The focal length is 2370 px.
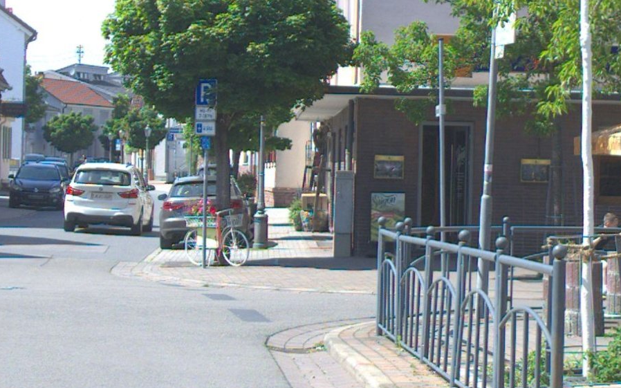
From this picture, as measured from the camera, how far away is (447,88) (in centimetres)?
4010

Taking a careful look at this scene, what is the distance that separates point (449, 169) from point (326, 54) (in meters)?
7.59

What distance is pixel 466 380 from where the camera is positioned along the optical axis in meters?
15.1

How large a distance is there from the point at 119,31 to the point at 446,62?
5.92 meters

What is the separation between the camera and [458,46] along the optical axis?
112 feet

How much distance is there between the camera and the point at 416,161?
40.8 metres

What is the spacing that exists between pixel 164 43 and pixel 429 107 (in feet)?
16.2

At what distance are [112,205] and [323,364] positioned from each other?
34.6m

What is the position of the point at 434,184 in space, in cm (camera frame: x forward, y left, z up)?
(4078, -213, 16)

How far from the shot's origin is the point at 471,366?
55.7ft

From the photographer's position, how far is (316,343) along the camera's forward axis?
21.9m

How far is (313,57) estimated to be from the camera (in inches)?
1478

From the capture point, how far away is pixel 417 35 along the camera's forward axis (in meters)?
40.8

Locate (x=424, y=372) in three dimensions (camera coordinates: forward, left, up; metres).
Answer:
(16.84, -0.81, -1.26)

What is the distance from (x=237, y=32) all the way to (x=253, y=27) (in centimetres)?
31

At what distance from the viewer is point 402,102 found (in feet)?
134

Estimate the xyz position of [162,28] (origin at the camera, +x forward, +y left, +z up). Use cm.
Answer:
(3885, 242, 271)

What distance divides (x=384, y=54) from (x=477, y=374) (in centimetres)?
1966
